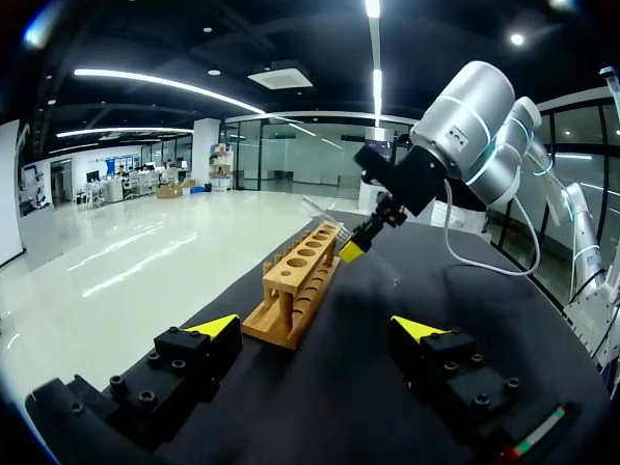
Is the spot at (501, 237) more than 1.3 m from where the picture was taken? Answer: Yes.
distance from camera to the spot at (340, 52)? A rough figure will do. Use a full sentence. Answer: Along the camera's viewing axis, the spot at (340, 52) is 2.4 m out.
Tell me if the spot at (382, 108) is nearer to the camera than 8 m. Answer: Yes.
Camera distance of the spot at (341, 79)? A rough figure will do. Use a full sentence. Answer: The spot at (341, 79) sits 3.4 m from the camera.
Is it the case that the spot at (333, 408) lies farther from the camera than the spot at (161, 159)? Answer: No.
The spot at (207, 168) is how far from the camera? A rough figure will do. Use a full sentence. Answer: Along the camera's viewing axis, the spot at (207, 168) is 6.0 m out.
